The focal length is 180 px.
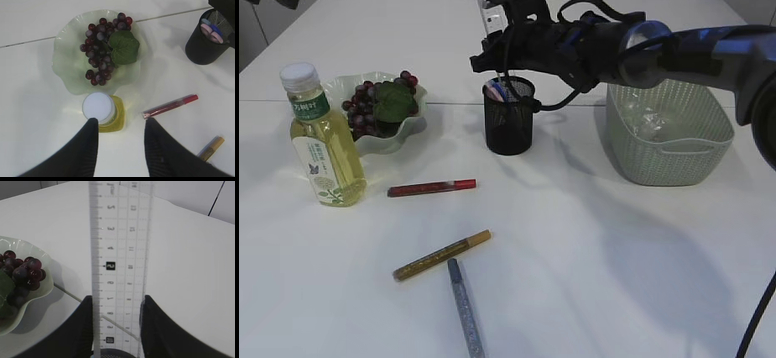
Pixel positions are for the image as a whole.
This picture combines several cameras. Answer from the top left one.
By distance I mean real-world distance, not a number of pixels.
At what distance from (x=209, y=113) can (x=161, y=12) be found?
0.286 meters

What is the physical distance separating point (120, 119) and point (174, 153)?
8.48 inches

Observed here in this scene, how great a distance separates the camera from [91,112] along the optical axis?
0.225 metres

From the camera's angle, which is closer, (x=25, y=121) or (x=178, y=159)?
(x=178, y=159)

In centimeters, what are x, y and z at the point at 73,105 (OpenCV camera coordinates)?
(-10.7, 5.7, 43.7)

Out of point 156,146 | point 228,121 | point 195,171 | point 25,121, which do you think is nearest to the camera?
point 195,171

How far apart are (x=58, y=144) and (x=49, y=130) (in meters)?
0.041

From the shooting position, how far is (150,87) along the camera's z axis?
43.6 cm

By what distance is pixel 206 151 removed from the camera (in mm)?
378

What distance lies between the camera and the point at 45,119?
0.433 meters

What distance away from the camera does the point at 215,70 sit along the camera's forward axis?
43.6 centimetres

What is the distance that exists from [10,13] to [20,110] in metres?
0.294

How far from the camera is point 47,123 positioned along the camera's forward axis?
0.430 meters

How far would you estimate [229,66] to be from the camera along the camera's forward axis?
0.436m

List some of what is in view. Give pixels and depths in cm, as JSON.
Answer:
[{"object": "bottle", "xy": [99, 107], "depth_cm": 22.6}, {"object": "grapes", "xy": [101, 55], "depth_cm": 42.4}, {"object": "green plate", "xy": [66, 70], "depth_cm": 42.8}]

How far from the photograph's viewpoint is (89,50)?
0.434 metres

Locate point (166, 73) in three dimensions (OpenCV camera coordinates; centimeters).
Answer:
(11.9, -2.2, 44.4)

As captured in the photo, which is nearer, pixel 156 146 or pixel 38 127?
pixel 156 146
